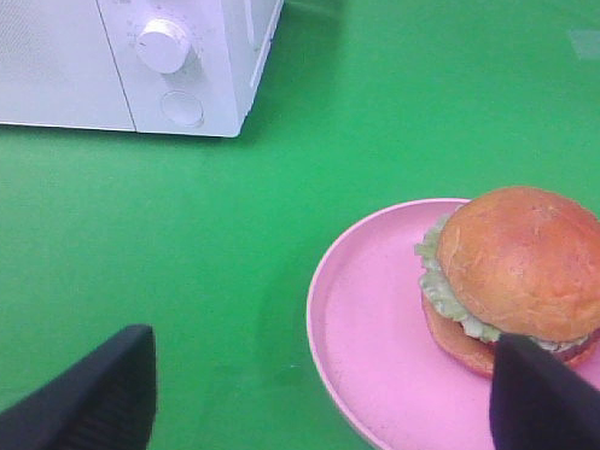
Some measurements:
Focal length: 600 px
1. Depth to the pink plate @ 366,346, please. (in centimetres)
39.7 centimetres
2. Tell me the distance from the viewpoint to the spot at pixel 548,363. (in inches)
4.1 inches
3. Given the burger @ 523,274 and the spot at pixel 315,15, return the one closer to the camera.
The burger @ 523,274
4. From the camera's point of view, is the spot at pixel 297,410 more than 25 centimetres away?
Yes
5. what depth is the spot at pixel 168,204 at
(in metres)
0.495 metres
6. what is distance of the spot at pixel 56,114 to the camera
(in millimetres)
528 millimetres
